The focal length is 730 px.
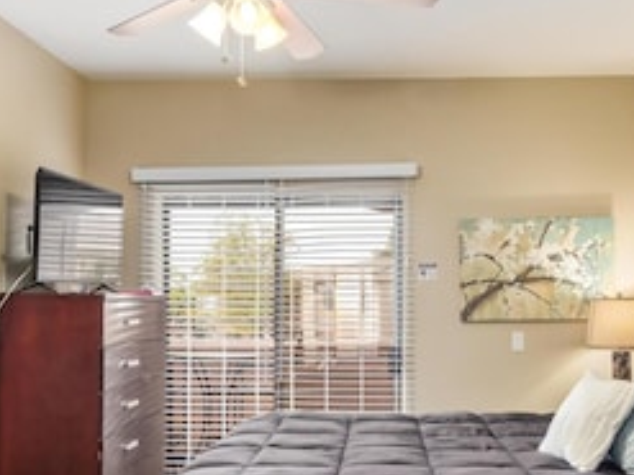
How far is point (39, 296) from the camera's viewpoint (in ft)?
11.3

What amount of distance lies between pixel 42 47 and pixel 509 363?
3133mm

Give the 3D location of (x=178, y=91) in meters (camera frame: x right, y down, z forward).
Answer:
(-0.83, -0.88, 4.58)

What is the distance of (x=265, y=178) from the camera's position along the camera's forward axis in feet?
14.6

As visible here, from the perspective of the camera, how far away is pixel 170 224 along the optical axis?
4.59 metres

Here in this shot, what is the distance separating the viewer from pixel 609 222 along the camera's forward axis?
13.7 feet

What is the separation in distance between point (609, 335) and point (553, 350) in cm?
46

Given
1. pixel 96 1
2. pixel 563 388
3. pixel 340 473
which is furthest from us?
pixel 563 388

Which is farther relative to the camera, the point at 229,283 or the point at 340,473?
the point at 229,283

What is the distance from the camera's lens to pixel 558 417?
2.61 metres

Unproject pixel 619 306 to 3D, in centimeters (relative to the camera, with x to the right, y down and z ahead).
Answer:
(164, 38, 380)

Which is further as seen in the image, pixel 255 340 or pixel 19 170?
pixel 255 340

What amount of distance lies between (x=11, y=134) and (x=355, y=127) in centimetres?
188

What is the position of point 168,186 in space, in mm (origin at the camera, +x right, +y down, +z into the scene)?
(-899, -300, 4567)

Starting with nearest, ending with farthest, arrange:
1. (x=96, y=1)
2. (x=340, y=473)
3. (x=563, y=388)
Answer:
(x=340, y=473)
(x=96, y=1)
(x=563, y=388)

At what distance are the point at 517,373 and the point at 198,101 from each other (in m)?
2.52

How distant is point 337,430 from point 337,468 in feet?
2.02

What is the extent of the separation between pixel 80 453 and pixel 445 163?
255 centimetres

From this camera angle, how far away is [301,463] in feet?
7.94

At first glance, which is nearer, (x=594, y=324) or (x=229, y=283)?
(x=594, y=324)

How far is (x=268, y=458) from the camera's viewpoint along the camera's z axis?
2500 mm

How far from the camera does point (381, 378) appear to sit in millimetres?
4341

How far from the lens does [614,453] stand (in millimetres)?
2337
